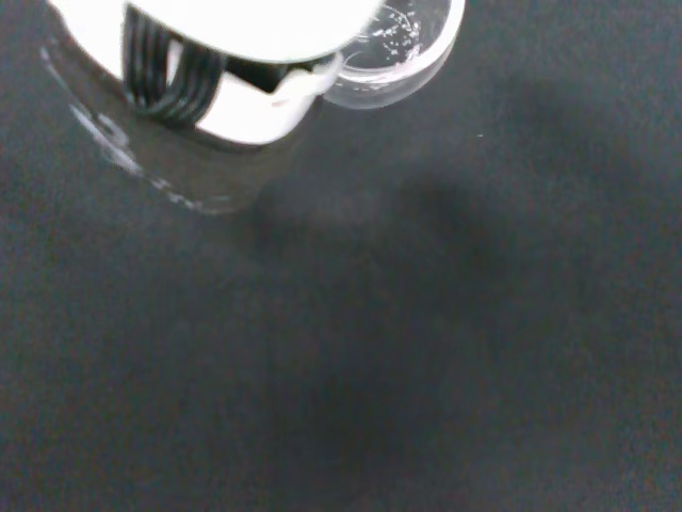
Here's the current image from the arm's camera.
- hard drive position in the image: hard drive not found
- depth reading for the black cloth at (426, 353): 18cm
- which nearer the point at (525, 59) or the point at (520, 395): the point at (520, 395)
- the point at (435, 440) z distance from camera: 17cm
